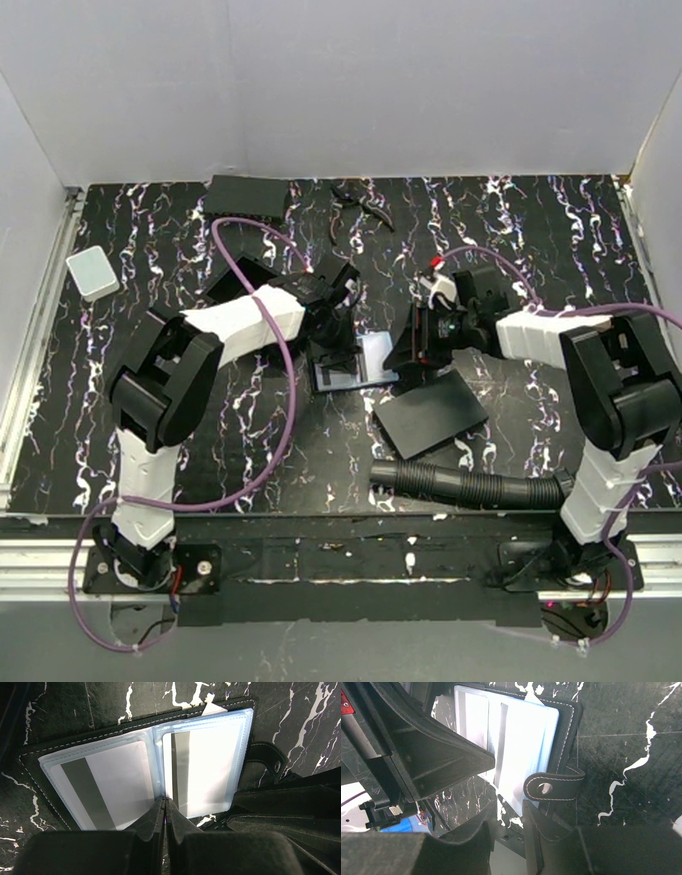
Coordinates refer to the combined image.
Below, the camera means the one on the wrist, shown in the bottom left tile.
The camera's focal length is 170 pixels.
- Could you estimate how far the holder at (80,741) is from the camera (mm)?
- 101 mm
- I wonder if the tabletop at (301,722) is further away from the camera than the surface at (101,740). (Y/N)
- Y
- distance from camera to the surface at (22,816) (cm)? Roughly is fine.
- 11 cm
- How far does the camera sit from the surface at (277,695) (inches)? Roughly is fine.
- 5 in
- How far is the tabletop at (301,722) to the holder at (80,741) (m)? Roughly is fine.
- 0.19 m
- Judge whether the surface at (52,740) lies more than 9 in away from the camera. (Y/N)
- N
